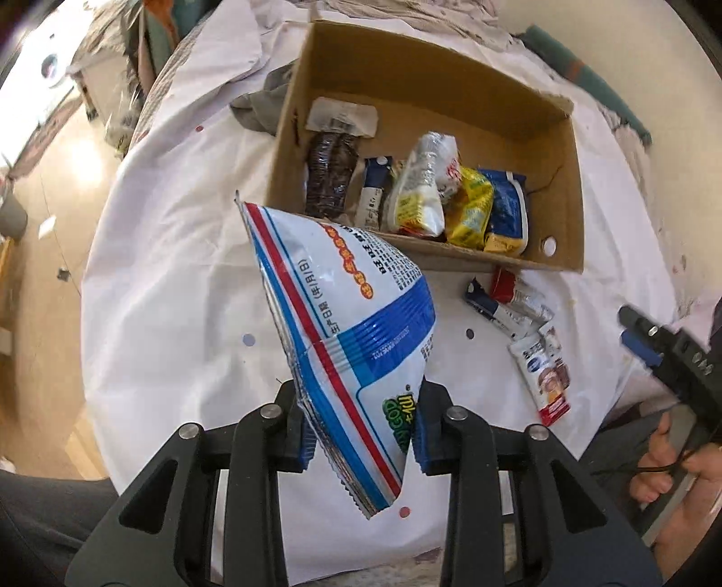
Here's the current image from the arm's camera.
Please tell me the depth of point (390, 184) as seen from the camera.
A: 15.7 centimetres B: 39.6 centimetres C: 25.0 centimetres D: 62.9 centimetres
C
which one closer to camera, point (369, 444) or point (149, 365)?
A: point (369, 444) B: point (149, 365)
A
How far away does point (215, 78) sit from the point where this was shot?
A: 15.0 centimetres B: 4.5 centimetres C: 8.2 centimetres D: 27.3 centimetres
D
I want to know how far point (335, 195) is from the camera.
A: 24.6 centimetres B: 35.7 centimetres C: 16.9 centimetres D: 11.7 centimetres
A
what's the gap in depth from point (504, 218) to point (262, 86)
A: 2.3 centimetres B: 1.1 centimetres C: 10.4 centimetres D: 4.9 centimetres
D
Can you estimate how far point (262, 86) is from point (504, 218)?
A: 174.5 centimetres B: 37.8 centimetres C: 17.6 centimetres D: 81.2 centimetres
B
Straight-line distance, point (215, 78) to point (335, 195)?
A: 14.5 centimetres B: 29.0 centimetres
B
